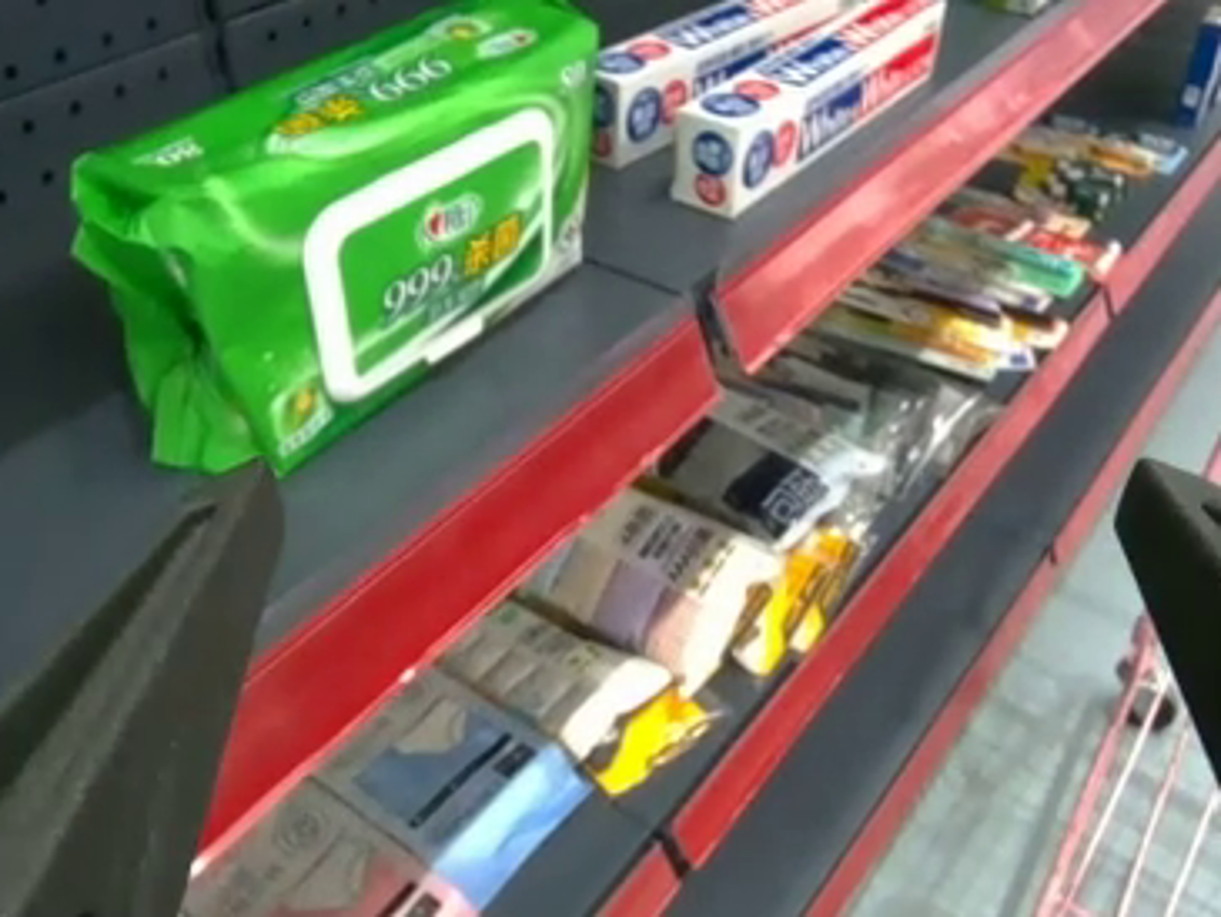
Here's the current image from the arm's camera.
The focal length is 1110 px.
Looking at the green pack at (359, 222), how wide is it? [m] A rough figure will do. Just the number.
0.11
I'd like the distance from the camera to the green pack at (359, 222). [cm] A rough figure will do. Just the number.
34
